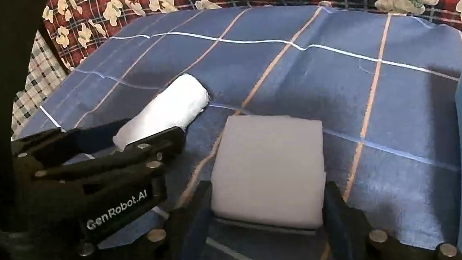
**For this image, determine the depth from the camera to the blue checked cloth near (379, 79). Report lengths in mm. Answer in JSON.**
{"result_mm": 183}

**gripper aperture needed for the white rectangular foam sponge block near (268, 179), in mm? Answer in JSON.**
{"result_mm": 54}

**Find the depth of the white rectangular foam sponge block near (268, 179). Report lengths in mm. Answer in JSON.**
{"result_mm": 113}

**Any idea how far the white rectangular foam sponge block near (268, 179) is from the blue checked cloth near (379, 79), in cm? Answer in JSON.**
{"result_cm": 12.9}

